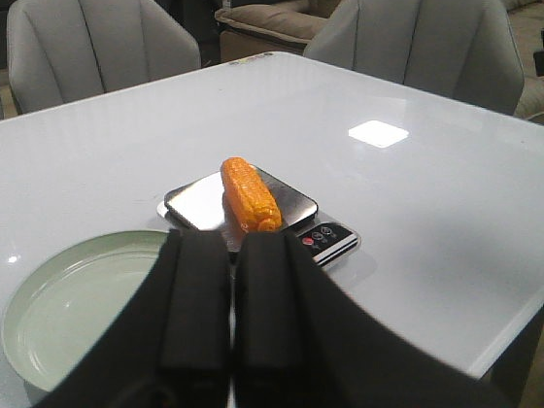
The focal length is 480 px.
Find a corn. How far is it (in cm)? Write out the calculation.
Pixel: (249, 196)
Endpoints: (230, 205), (266, 187)
Size in the image = √((266 − 230)² + (205 − 187)²) = 40 px
True size ≈ 4.4 cm
Depth = focal length × true size ÷ size in the image = 480 × 4.4 ÷ 40 = 52.8 cm
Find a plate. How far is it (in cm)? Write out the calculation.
Pixel: (63, 306)
Endpoints: (13, 365), (128, 231)
Size in the image = √((128 − 13)² + (365 − 231)²) = 177 px
True size ≈ 17.3 cm
Depth = focal length × true size ÷ size in the image = 480 × 17.3 ÷ 177 = 46.9 cm
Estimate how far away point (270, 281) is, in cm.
9.6
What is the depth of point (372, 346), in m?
0.07
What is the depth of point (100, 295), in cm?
46.0
